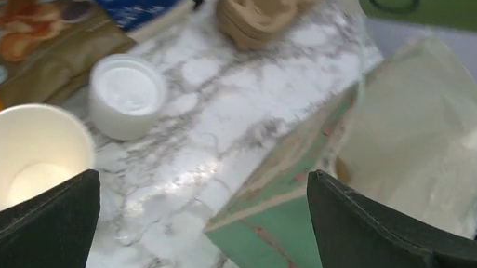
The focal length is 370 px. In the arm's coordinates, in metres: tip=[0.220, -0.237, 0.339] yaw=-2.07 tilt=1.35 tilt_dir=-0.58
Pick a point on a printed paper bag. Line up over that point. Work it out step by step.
Printed paper bag: at (414, 142)
Going straight down, the gripper lands at: (117, 265)
Gap right in the picture ≈ 0.304 m
Gap up in the picture ≈ 0.129 m
Picture right, in the arm's axes = (cos(yaw), sin(yaw)) = (cos(-2.07), sin(-2.07)) = (-0.479, -0.878)
Picture up, in the arm's axes = (-sin(yaw), cos(yaw)) = (0.878, -0.479)
Move = gap right · picture right + gap up · picture up = 0.304 · (-0.479, -0.878) + 0.129 · (0.878, -0.479) = (-0.032, -0.329) m
New position = tip + move = (0.220, -0.237) + (-0.032, -0.329) = (0.188, -0.566) m
Distance to move = √((-0.032)² + (-0.329)²) = 0.331 m
Lined up to begin with (within 0.02 m)? 0.331 ≥ 0.02, so no
